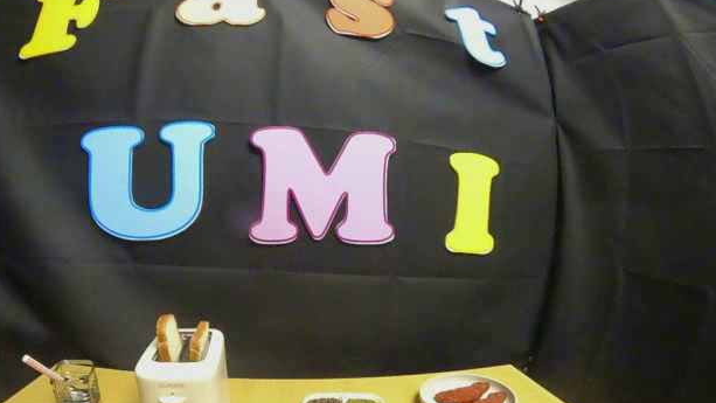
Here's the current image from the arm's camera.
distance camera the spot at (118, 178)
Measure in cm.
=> 71.1
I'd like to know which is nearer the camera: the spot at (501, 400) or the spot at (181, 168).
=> spot at (501, 400)
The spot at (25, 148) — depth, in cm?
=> 63.3
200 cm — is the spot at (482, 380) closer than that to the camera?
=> yep
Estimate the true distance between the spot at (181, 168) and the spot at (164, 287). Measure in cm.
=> 30.0
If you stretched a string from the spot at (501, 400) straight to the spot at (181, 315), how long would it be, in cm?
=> 69.3
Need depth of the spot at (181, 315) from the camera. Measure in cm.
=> 71.9
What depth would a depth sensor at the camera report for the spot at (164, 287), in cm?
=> 71.5
